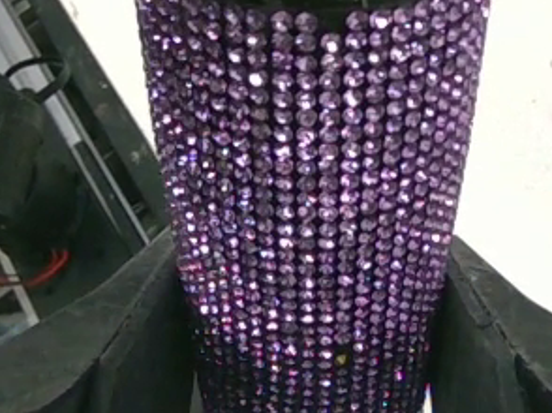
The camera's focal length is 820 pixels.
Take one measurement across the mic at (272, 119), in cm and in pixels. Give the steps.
True size ≈ 3.8 cm
Edges: (149, 94), (464, 158)
Size in pixels = √((464 − 149)² + (158 − 94)²) = 321 px
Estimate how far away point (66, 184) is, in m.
0.520
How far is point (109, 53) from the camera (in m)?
0.598
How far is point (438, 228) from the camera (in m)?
0.104
